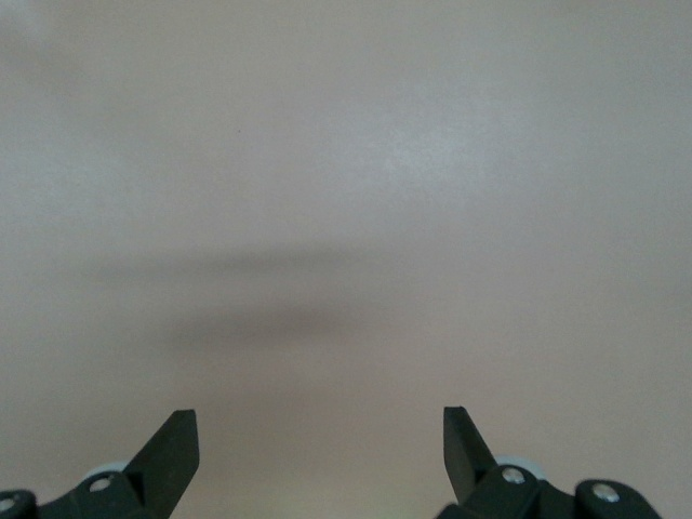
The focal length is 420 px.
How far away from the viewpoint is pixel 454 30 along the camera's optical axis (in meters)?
0.55

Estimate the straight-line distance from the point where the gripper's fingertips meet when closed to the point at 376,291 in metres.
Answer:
0.46

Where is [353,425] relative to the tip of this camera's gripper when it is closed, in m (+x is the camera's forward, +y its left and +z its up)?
(0.483, -0.017, -0.195)

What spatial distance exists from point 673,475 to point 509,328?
35.9 cm

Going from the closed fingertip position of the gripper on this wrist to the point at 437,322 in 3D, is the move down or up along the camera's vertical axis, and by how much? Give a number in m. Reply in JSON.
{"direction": "down", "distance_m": 0.032}

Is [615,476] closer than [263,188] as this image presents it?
No

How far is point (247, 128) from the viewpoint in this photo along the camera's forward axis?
1.903 ft

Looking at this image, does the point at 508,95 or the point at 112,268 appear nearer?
the point at 508,95

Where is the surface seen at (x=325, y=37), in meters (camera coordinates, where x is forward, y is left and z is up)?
(0.557, 0.031, 0.300)

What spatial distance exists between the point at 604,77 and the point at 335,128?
1.209 feet

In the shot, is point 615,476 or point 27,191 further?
point 615,476

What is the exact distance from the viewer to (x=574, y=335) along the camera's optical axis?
0.62 m

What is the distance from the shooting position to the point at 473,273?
607 mm

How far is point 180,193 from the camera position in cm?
59.6

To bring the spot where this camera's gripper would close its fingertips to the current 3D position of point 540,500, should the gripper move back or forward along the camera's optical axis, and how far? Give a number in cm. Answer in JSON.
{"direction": "back", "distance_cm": 6.5}

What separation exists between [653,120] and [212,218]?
2.055 feet

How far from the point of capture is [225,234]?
0.61m

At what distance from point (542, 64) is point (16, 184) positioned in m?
0.76

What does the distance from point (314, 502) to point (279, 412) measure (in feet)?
0.54

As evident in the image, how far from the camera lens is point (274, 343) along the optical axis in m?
0.63

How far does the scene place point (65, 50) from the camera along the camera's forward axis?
22.20 inches

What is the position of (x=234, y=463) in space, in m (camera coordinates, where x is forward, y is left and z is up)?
(0.657, 0.181, -0.320)

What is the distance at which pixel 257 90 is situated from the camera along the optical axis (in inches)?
22.49

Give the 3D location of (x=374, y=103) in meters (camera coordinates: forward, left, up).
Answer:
(0.571, -0.035, 0.216)

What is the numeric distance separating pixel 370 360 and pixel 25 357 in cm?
52.9
